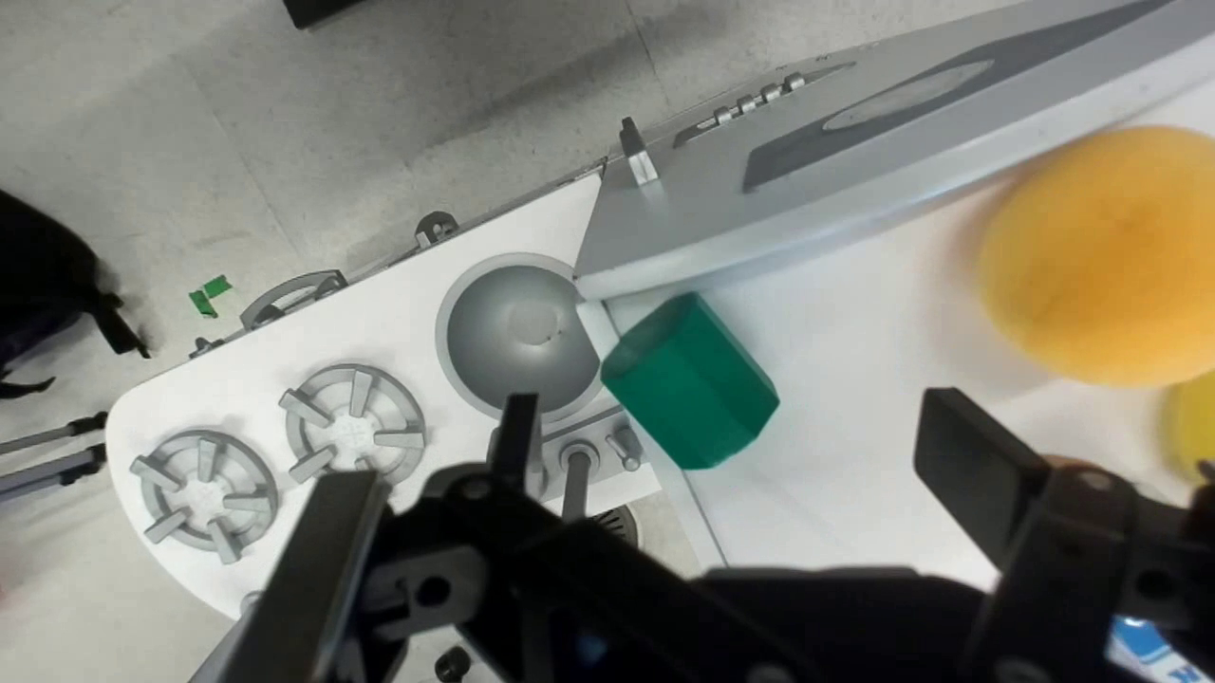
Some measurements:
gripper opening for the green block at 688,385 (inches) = 2.0
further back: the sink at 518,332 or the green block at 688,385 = sink
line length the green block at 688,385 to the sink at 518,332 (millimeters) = 469
